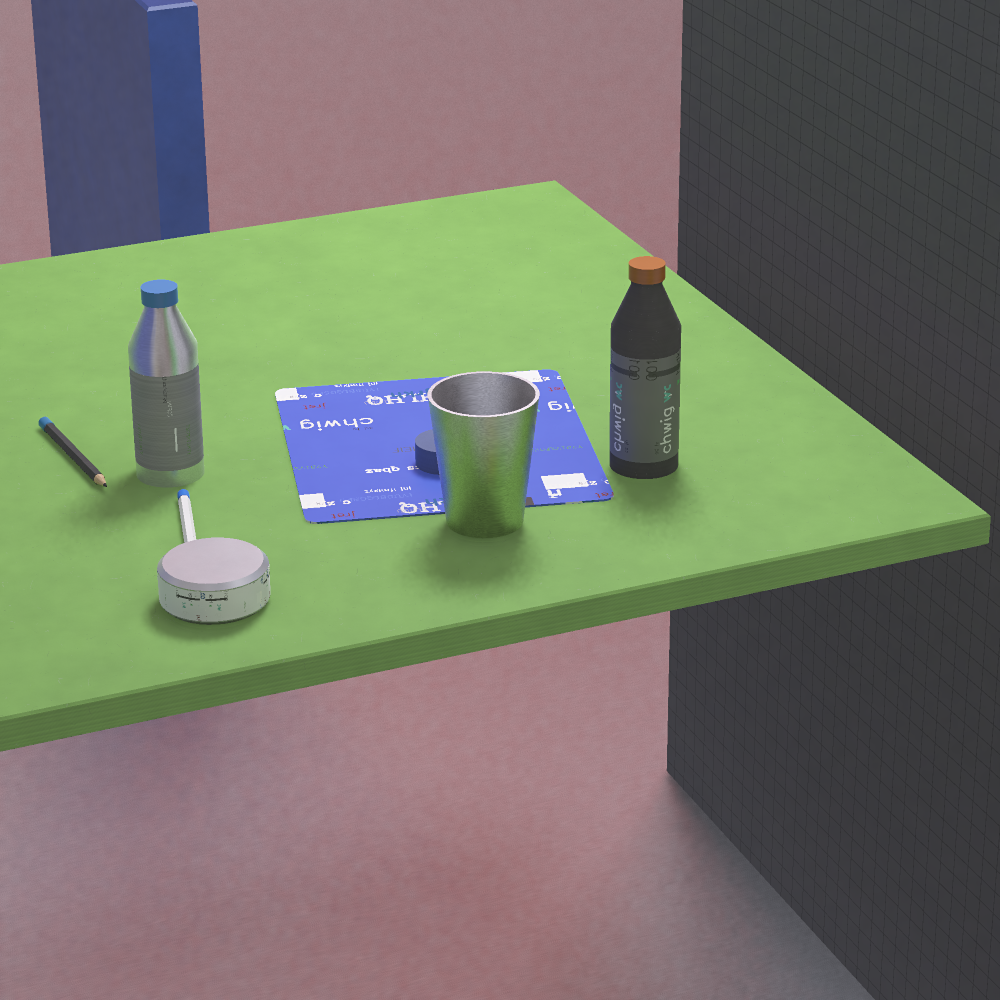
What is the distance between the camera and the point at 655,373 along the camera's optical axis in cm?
238.9

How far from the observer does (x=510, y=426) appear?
2280 millimetres

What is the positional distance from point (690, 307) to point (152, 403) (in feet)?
1.990

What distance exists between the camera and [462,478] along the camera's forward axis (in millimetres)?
2305

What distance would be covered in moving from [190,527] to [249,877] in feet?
3.393

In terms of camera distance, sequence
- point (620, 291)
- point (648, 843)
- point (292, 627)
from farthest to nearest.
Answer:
point (648, 843)
point (620, 291)
point (292, 627)

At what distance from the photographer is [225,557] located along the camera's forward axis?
7.318 ft

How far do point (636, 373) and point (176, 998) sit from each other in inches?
40.90

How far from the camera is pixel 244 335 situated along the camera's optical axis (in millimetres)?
2713

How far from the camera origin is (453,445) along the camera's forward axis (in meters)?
2.292

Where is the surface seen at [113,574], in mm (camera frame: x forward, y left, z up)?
(2283, 302, -58)

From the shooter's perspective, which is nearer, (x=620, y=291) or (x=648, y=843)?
(x=620, y=291)

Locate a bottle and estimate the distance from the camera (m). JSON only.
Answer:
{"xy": [645, 376], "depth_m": 2.389}

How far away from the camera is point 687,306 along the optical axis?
276.9cm

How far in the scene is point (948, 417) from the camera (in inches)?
106.60

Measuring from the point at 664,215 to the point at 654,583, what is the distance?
9.750 feet

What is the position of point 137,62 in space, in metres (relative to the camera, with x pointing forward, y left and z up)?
(3.661, 0.454, 0.548)

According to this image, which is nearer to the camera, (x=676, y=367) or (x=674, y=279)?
(x=676, y=367)
